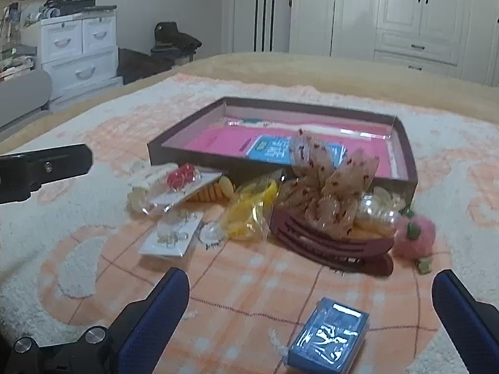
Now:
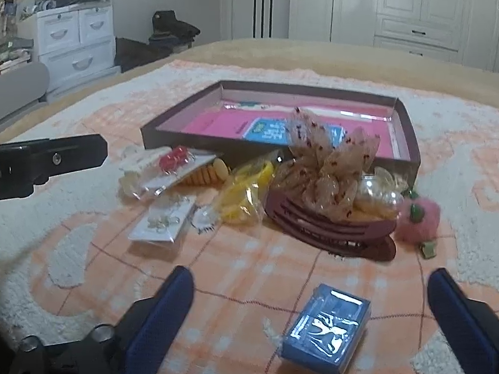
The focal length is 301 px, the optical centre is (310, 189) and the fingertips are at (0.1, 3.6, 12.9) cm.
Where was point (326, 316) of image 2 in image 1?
[329, 327]
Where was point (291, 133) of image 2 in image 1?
[294, 152]
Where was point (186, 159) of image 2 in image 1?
[193, 177]
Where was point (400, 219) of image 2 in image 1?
[397, 237]
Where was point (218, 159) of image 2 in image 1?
[224, 177]
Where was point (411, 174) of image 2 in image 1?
[408, 193]
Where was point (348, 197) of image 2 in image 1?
[348, 216]
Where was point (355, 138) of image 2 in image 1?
[356, 159]
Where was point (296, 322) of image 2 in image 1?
[301, 333]
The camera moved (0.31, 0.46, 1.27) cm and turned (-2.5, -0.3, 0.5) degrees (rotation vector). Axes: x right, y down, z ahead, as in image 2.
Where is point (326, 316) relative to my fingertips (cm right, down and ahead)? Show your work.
In image 1: (329, 327)
Lens distortion: too large to triangulate
Depth ≈ 13.4 cm
Right of the camera ≈ 0.8 cm
Down from the camera ≈ 6.0 cm
From the fingertips = (right, down, depth) - fingertips = (0.8, 6.0, 13.4) - (0.1, 3.6, 12.9) = (0.7, 2.4, 0.5) cm
Between the fingers? no
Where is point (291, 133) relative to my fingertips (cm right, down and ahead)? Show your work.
In image 1: (294, 152)
Lens distortion: small
With the camera's turn undone = (294, 152) rotated by (2.5, 0.3, -0.5) degrees = (295, 139)
Shift in y = 139 - 133 = 6 px, too small to triangulate
Depth ≈ 26.3 cm
Right of the camera = (x - centre x) × depth / focal length = (291 - 310) × 26.3 / 301 = -1.7 cm
Down from the camera = (y - centre y) × depth / focal length = (133 - 189) × 26.3 / 301 = -4.9 cm
From the fingertips = (right, down, depth) - fingertips = (-1.7, -4.9, 26.3) - (0.1, 3.6, 12.9) = (-1.8, -8.5, 13.4) cm
Between the fingers? no
